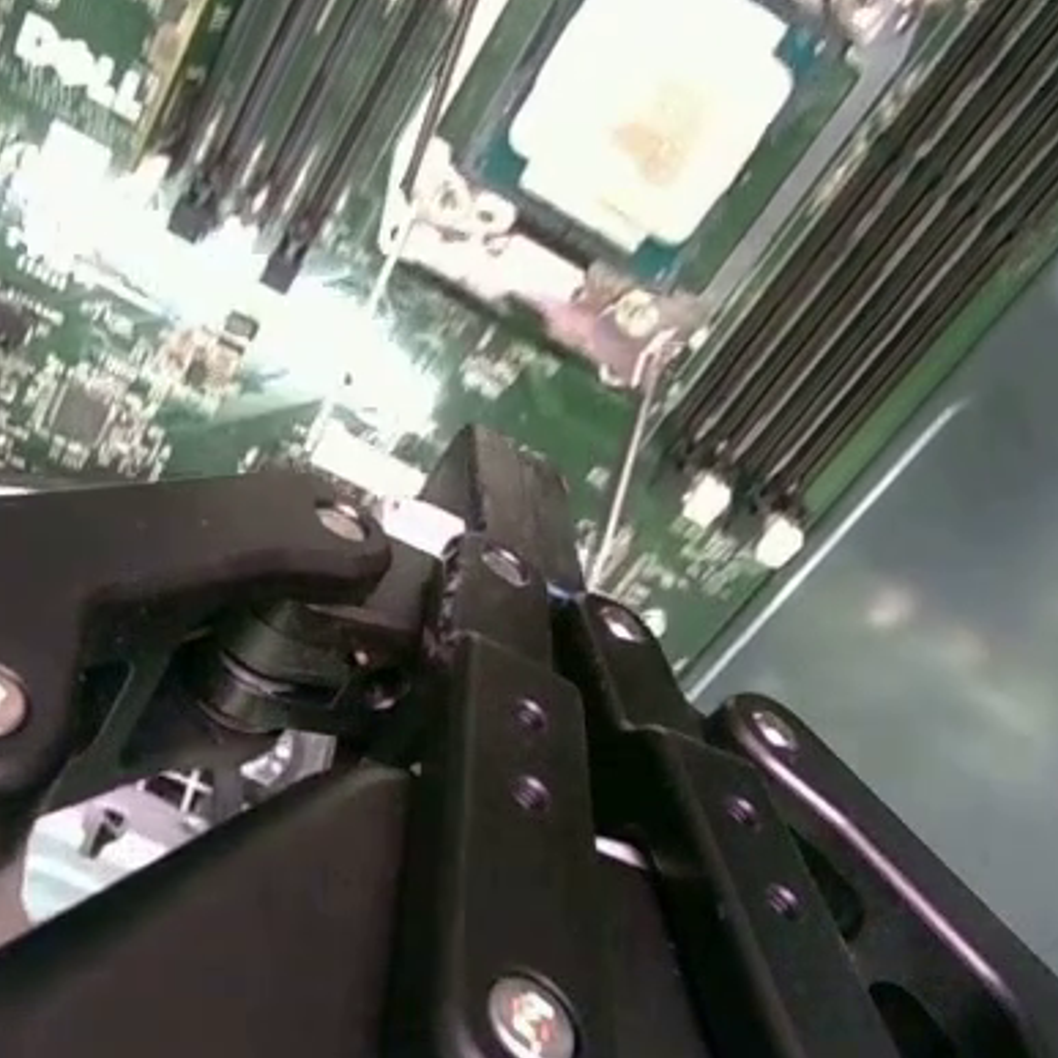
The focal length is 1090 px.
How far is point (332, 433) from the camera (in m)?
0.25
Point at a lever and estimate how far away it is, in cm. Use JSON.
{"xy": [632, 452], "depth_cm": 25.2}
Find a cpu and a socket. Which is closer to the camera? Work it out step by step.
Cpu: pixel (654, 97), depth ≈ 20.6 cm
Socket: pixel (575, 288), depth ≈ 22.7 cm
Comparison: 20.6 < 22.7
Closer: cpu
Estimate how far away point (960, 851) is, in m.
0.18
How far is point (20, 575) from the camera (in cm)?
8.5
